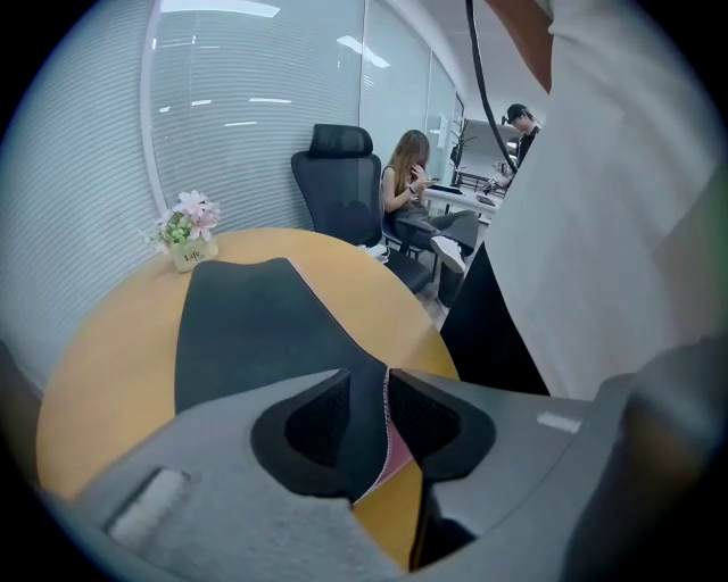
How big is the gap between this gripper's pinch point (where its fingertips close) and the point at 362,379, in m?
0.08

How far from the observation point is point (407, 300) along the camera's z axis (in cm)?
27.5

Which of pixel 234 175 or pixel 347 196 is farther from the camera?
pixel 347 196

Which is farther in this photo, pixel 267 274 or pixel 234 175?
pixel 234 175

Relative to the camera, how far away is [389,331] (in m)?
0.23

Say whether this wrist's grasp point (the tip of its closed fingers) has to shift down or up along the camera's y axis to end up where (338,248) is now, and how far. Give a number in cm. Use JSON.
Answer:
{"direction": "up", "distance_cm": 15.3}

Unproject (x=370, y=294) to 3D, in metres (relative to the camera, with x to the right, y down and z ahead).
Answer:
(0.006, 0.011, 0.283)

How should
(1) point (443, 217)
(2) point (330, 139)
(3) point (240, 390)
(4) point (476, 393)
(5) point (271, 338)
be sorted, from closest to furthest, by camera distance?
(4) point (476, 393), (3) point (240, 390), (5) point (271, 338), (2) point (330, 139), (1) point (443, 217)

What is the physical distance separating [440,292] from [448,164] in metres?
2.02

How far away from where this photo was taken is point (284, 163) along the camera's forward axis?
0.67 metres

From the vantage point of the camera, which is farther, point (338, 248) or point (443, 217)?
point (443, 217)

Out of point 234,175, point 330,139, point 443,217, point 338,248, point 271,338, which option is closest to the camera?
point 271,338

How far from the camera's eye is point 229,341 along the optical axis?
19.3 centimetres

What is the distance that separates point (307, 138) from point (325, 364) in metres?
1.02

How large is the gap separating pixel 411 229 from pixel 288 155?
755 millimetres

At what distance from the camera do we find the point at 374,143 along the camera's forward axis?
1.02 m

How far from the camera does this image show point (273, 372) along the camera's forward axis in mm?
171

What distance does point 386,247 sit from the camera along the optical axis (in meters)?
1.07

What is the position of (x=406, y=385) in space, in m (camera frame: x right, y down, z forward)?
(0.020, 0.048, 0.077)

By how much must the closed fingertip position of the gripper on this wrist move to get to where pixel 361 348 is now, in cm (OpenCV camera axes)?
(-1.4, 2.1, 9.5)

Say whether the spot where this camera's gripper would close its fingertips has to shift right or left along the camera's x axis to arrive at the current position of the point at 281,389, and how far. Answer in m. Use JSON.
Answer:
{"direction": "left", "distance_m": 0.048}

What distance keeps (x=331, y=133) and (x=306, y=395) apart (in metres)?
1.03

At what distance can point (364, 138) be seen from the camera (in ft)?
2.48

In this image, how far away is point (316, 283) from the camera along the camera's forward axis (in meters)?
0.30

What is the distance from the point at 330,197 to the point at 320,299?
2.503ft

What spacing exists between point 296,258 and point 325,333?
0.23m

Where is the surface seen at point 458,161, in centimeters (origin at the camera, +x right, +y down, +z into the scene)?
(125.7, -172.2, 185.6)
